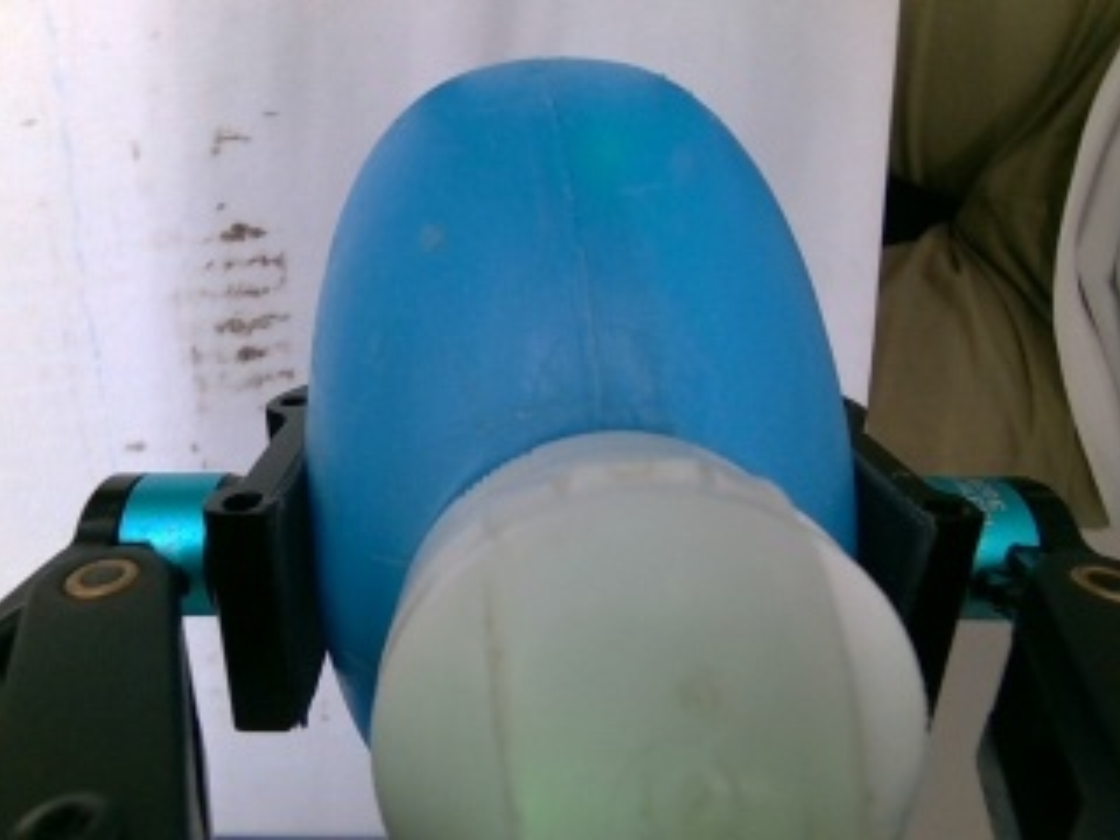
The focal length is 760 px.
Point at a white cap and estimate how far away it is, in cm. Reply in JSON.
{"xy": [652, 684], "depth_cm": 5.3}
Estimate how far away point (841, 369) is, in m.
0.29
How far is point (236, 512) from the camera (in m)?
0.08
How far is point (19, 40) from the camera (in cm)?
26.6
